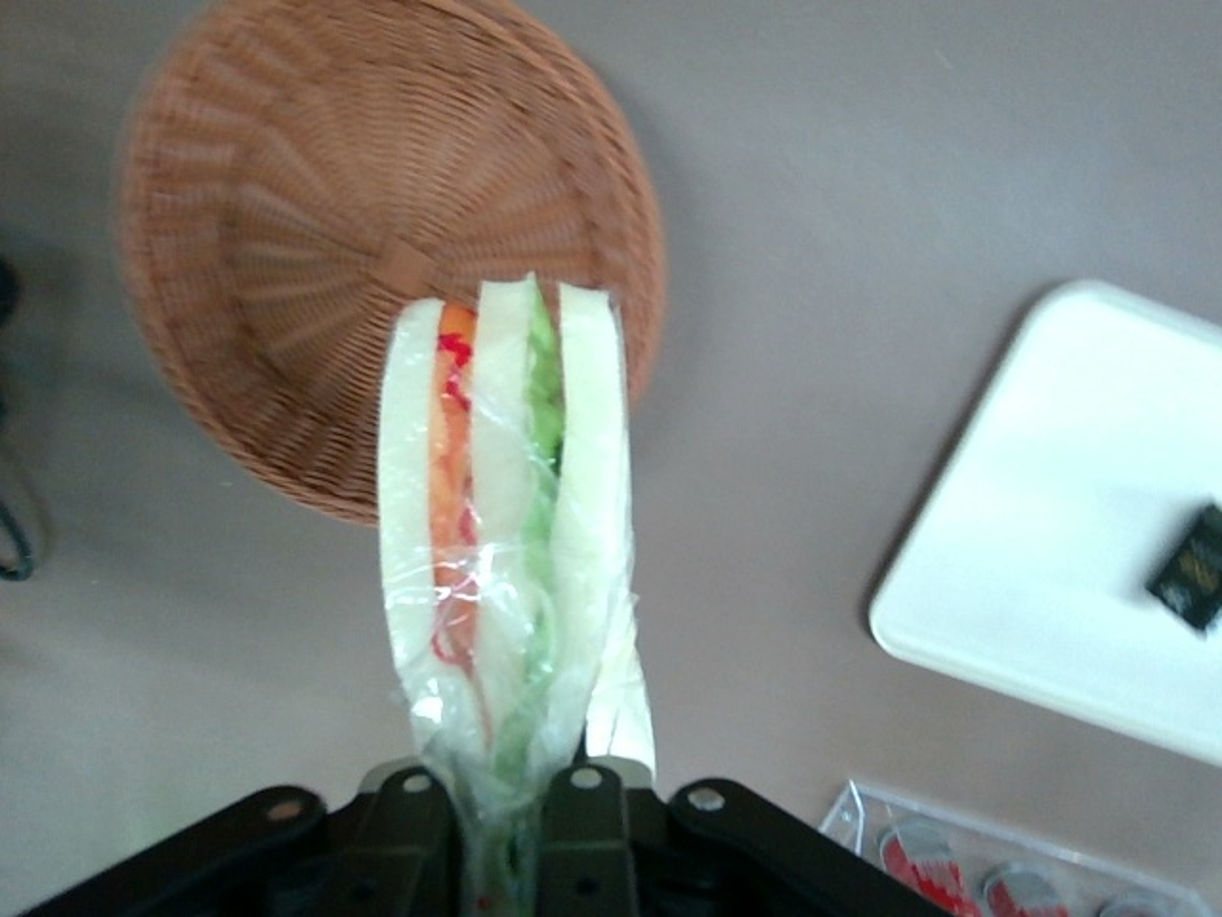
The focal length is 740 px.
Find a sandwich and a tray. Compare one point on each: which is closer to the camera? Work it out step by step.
Sandwich: at (508, 518), depth ~ 13.1 cm
Tray: at (1039, 554), depth ~ 48.9 cm
Depths: 13.1 < 48.9
Answer: sandwich
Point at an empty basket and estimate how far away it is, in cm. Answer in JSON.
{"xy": [287, 247], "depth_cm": 42.7}
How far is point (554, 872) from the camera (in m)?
0.090
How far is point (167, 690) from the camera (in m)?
0.562
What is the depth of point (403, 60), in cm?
38.9
